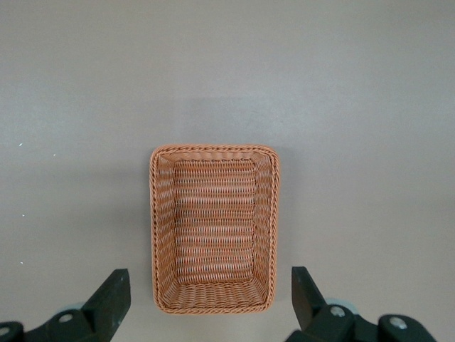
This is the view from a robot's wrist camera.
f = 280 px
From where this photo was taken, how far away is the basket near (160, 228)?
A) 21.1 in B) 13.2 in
A
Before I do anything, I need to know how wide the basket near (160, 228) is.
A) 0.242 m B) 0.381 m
A
